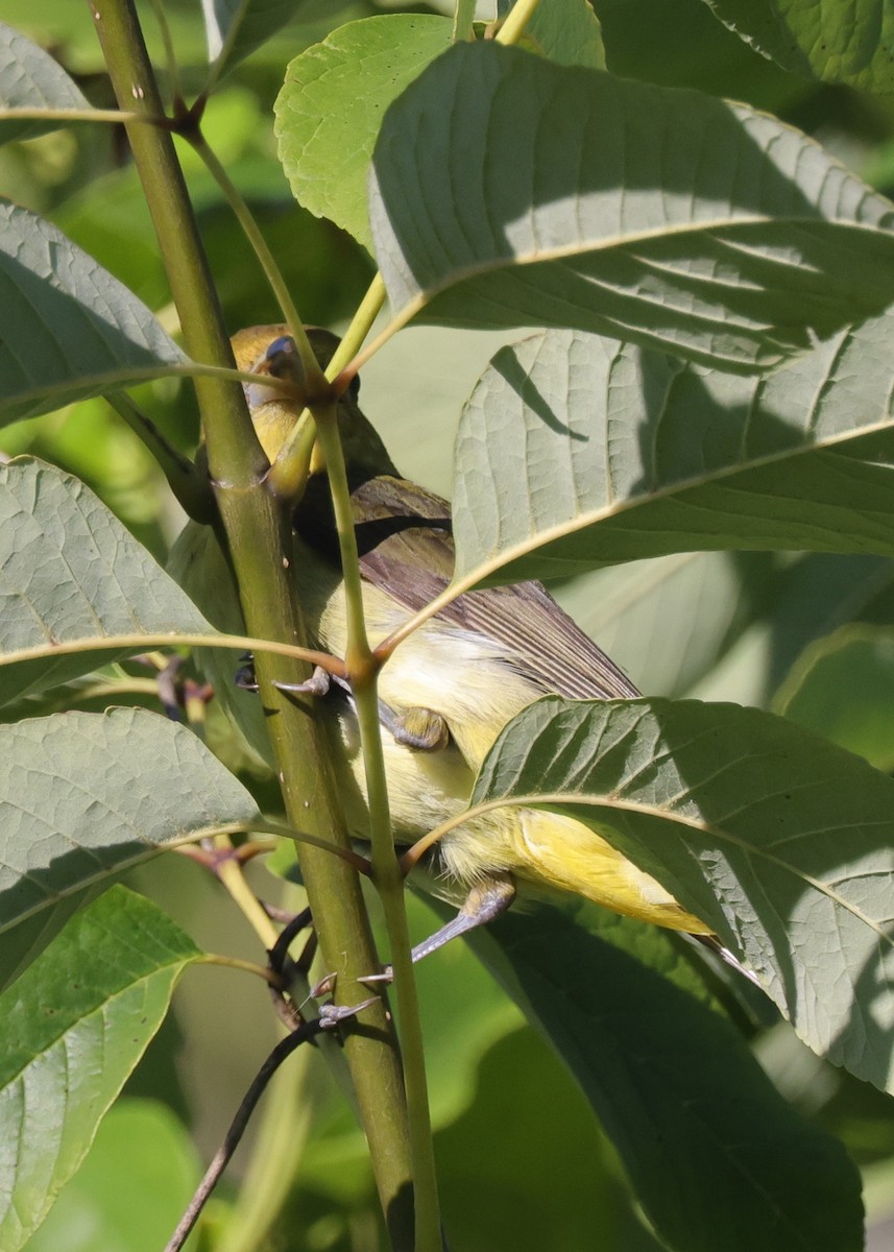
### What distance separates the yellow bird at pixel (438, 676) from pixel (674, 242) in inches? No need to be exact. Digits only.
8

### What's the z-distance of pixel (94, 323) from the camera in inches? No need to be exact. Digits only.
11

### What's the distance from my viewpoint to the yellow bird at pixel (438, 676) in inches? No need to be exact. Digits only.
18

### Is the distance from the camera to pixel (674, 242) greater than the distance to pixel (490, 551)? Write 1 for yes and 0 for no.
0

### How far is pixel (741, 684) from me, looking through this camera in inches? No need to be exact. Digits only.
18

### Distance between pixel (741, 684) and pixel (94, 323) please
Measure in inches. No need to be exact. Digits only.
9

